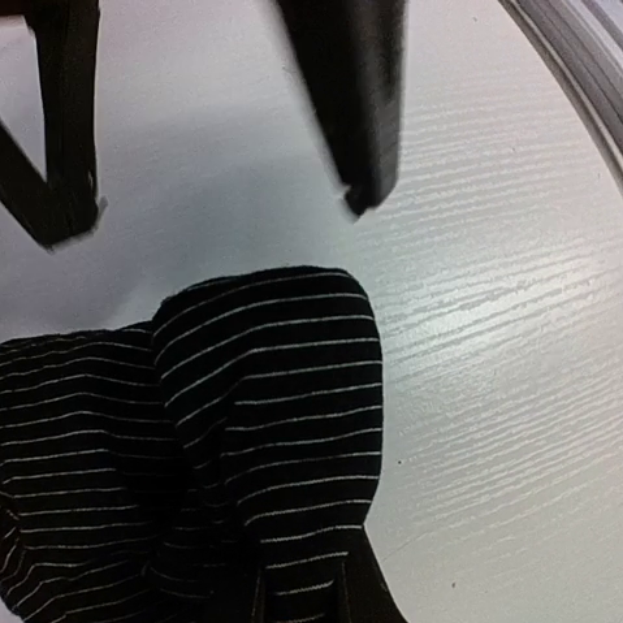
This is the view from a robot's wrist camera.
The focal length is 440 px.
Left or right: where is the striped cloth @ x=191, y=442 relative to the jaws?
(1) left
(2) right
1
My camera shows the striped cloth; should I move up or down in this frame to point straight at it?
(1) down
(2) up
2
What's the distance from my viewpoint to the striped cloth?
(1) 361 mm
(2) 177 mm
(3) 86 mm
3
